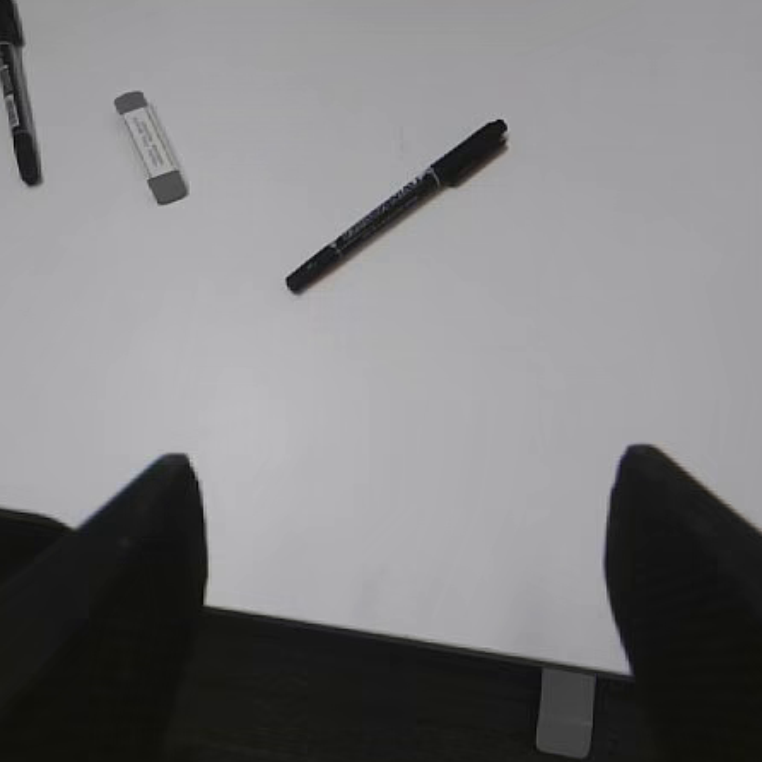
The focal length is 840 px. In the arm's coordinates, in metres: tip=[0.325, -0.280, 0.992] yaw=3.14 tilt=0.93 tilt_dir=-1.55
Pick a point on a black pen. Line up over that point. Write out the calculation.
Black pen: at (453, 168)
Spot straight below the gripper: (421, 687)
Gap right in the image: about 0.021 m
Gap up in the image: about 0.230 m
Image right, in the arm's axes = (cos(yaw), sin(yaw)) = (cos(3.14), sin(3.14)) = (-1.000, 0.002)
Image up, in the arm's axes = (-sin(yaw), cos(yaw)) = (-0.002, -1.000)
Move = gap right * image right + gap up * image up = 0.021 * (-1.000, 0.002) + 0.230 * (-0.002, -1.000) = (-0.021, -0.230) m
Target = tip + move = (0.325, -0.280) + (-0.021, -0.230) = (0.304, -0.510) m
Length of the move = sqrt((-0.021)^2 + (-0.230)^2) = 0.231 m
Lined up to begin with (within 0.02 m)? 0.231 >= 0.02, so no
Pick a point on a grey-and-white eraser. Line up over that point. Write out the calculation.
Grey-and-white eraser: at (152, 146)
Spot straight below the gripper: (421, 687)
Gap right in the image: about -0.124 m
Gap up in the image: about 0.244 m
Image right, in the arm's axes = (cos(yaw), sin(yaw)) = (cos(3.14), sin(3.14)) = (-1.000, 0.002)
Image up, in the arm's axes = (-sin(yaw), cos(yaw)) = (-0.002, -1.000)
Move = gap right * image right + gap up * image up = -0.124 * (-1.000, 0.002) + 0.244 * (-0.002, -1.000) = (0.124, -0.244) m
Target = tip + move = (0.325, -0.280) + (0.124, -0.244) = (0.449, -0.524) m
Length of the move = sqrt(0.124^2 + (-0.244)^2) = 0.274 m
Lined up to begin with (within 0.02 m)? 0.274 >= 0.02, so no
